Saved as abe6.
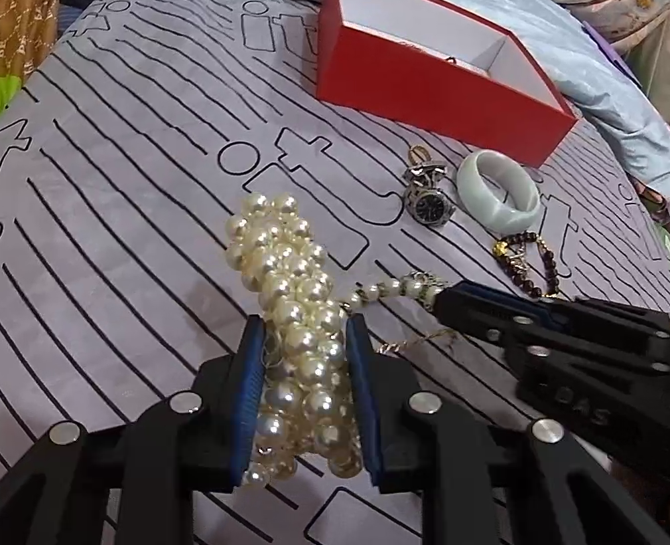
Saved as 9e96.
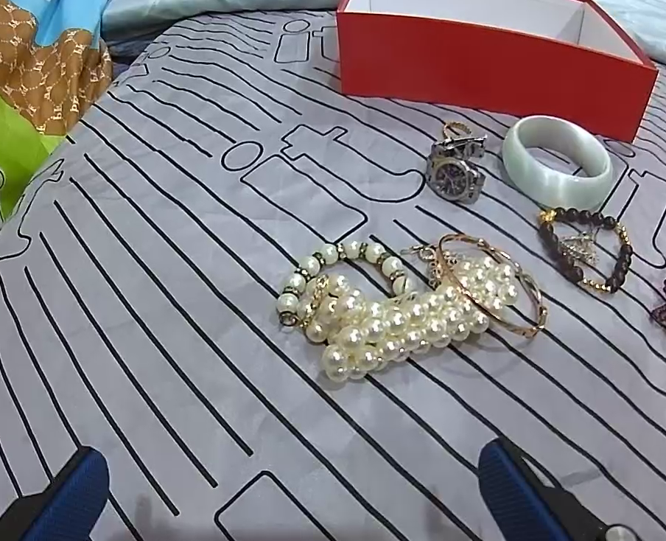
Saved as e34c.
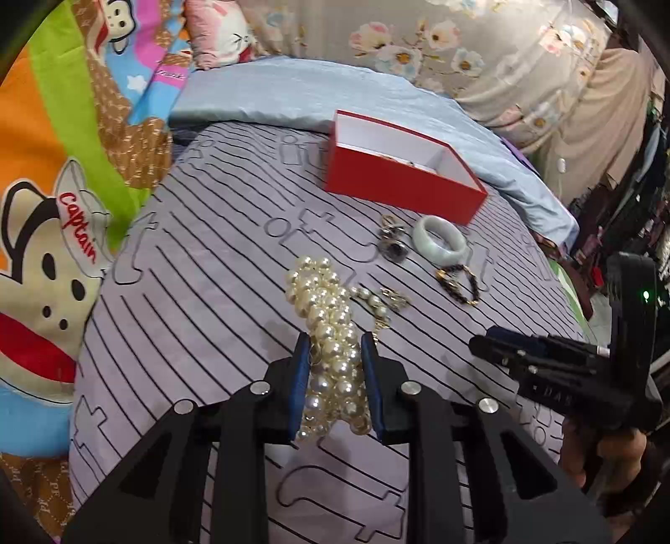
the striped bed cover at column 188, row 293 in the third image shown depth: 19.0 cm
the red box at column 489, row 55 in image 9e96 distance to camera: 26.5 cm
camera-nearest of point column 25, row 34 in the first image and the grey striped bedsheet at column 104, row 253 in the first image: The grey striped bedsheet at column 104, row 253 in the first image
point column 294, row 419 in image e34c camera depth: 6.8 cm
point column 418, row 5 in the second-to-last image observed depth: 40.2 cm
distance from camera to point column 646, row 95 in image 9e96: 24.8 cm
